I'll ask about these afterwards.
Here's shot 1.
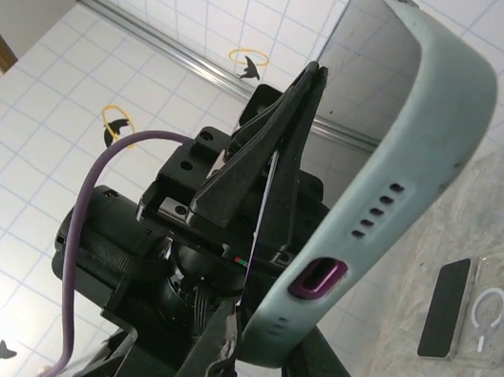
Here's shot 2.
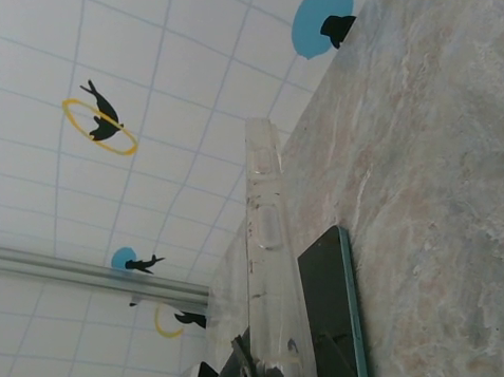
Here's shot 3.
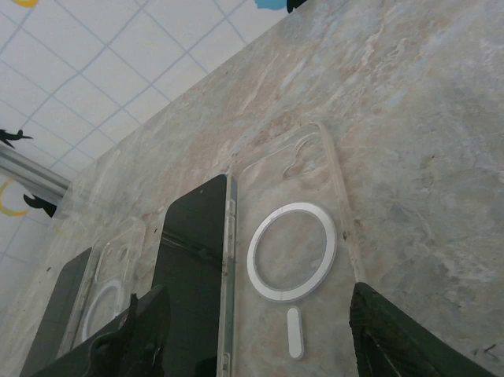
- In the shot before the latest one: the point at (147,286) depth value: 79 cm
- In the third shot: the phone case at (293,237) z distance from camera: 17 cm
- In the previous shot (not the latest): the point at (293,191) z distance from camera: 49 cm
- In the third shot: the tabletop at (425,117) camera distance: 16 cm
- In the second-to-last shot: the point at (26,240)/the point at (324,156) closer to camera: The point at (324,156)
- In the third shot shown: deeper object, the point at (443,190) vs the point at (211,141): The point at (211,141)
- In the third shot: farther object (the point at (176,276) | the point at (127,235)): The point at (127,235)
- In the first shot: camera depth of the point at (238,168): 16 cm
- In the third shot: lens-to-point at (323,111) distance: 21 cm
